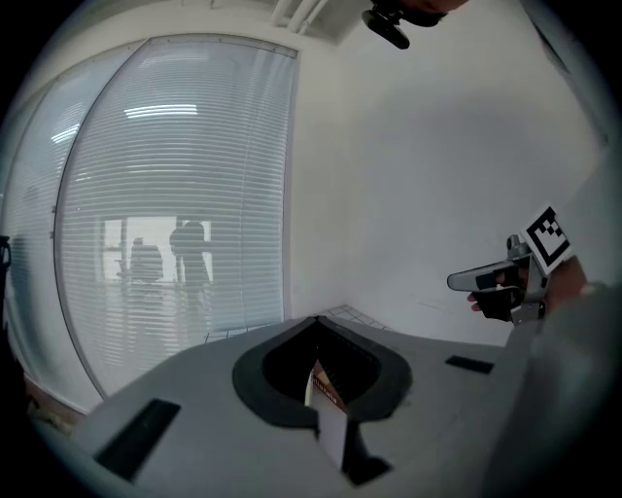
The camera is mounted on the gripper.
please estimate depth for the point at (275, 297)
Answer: about 21.6 inches
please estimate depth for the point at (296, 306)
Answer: about 21.8 inches
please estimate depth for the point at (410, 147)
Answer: about 14.8 inches
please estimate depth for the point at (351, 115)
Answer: about 23.4 inches
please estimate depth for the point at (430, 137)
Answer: about 12.3 inches
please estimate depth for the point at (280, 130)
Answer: about 20.5 inches
